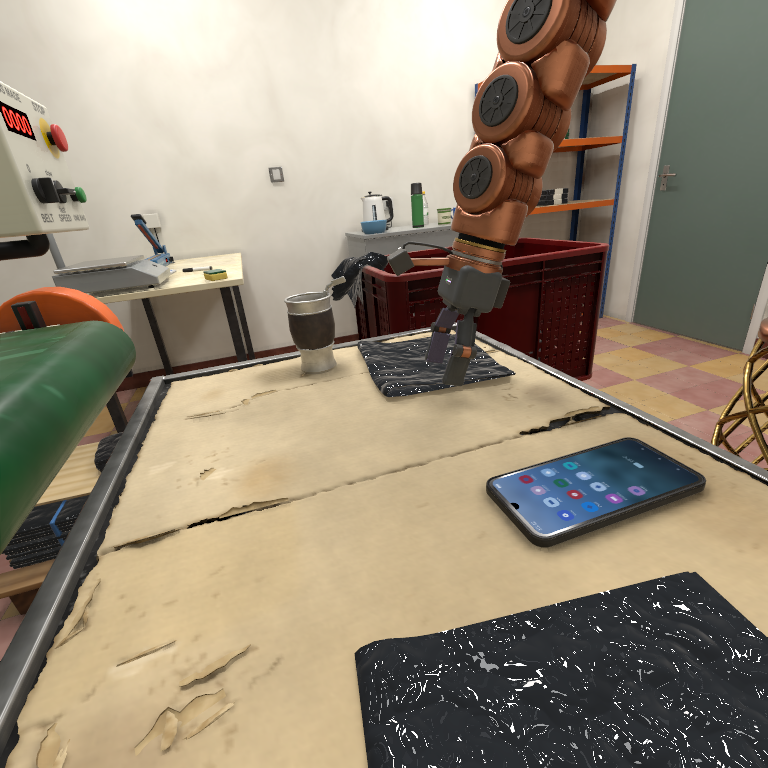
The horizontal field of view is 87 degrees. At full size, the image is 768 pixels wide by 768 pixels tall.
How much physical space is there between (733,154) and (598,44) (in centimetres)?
279.4

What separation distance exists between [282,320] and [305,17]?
5.910 feet

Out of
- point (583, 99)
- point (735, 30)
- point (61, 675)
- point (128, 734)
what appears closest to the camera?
point (128, 734)

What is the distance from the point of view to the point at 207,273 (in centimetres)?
157.8

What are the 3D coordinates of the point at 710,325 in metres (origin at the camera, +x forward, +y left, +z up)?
(2.623, -2.108, 0.378)

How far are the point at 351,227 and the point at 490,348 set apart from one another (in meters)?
2.471

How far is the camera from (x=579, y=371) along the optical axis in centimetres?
116.9

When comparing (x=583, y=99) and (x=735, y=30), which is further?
(x=583, y=99)

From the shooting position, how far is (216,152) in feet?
8.117

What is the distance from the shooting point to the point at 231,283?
1568mm

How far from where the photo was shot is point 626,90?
2831mm

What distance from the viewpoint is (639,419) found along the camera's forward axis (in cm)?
44.8

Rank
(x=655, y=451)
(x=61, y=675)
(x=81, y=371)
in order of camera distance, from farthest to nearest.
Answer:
(x=81, y=371)
(x=655, y=451)
(x=61, y=675)

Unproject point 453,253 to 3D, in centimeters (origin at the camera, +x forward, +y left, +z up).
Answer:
(48.3, -8.3, 15.5)

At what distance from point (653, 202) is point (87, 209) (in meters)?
3.636

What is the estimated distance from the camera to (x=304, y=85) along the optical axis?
249.2cm

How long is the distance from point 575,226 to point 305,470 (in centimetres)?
372.2

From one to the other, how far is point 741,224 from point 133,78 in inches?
138.88

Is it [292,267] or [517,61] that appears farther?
[292,267]

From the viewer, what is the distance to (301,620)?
0.259m

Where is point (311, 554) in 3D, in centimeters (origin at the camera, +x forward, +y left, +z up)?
(30.8, 5.5, -12.9)

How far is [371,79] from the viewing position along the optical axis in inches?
102.05

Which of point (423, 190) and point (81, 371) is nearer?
point (81, 371)
